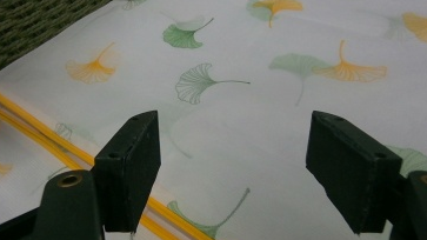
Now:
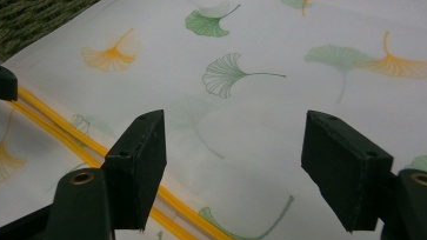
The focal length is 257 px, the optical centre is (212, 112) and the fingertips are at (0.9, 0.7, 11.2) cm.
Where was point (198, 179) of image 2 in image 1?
[168, 177]
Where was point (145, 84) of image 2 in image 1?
[123, 93]
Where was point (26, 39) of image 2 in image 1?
[13, 54]
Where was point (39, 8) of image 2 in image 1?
[25, 26]
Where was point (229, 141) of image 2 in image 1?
[197, 143]
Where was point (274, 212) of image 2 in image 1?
[233, 203]
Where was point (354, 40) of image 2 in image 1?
[314, 49]
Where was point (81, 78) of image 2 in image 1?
[65, 89]
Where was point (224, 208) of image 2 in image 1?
[190, 202]
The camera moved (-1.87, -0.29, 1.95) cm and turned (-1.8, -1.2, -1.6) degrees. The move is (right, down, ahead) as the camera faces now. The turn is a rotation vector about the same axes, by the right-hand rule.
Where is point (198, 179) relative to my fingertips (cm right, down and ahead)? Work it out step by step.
In image 1: (168, 177)
Lens distortion: small
Without the rotation = (168, 177) rotated by (1.8, 1.2, 1.6) degrees = (172, 167)
Disparity in x = 172 - 198 = -26 px
Pixels from centre = 172 - 212 = -40 px
Depth = (focal length · move right - pixels from centre · move ahead) / disparity = (257 · (-1.87) - (-40) · 1.95) / (-26) = (-480.59 - (-78)) / (-26) = -402.59 / (-26) = 15.5 cm
Right of the camera = (x - centre x) · depth / focal length = (198 - 212) · 15.5 / 257 = -0.8 cm
Down from the camera = (y - centre y) · depth / focal length = (179 - 112) · 15.5 / 257 = 4.0 cm
Offset = (right, down, depth) - fingertips = (-0.8, 4.0, 15.5) - (0.9, 0.7, 11.2) = (-1.7, 3.3, 4.3) cm
Between the fingers? no
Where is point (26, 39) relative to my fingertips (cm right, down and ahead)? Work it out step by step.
In image 1: (13, 54)
Lens distortion: small
Without the rotation = (13, 54) rotated by (1.8, 1.2, 1.6) degrees = (22, 41)
Disparity in x = 22 - 26 = -4 px, too small to triangulate
Depth ≈ 24.4 cm
Right of the camera ≈ -17.9 cm
Down from the camera ≈ -7.1 cm
Offset = (right, down, depth) - fingertips = (-17.9, -7.1, 24.4) - (0.9, 0.7, 11.2) = (-18.8, -7.8, 13.2) cm
Between the fingers? no
